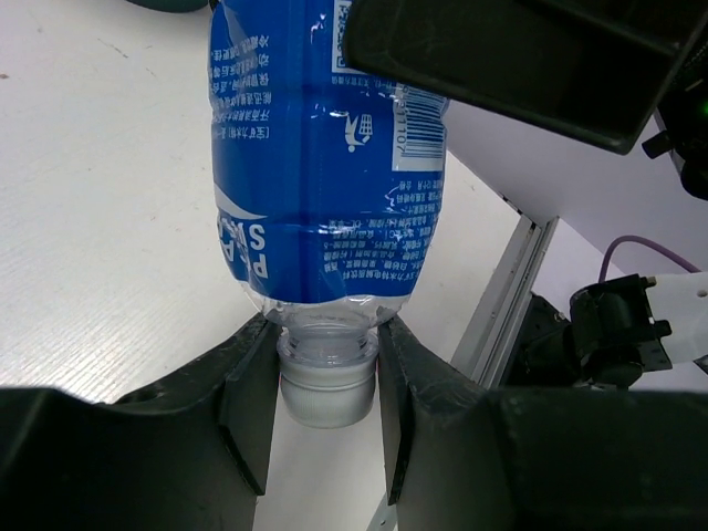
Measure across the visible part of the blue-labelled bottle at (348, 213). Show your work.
Actual span ≈ 5.6 cm
Edge pixels: (219, 213), (438, 213)
Apparent span = 438 - 219 = 219 px
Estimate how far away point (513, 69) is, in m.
0.09
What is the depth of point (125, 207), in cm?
36.6
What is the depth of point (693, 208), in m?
0.58
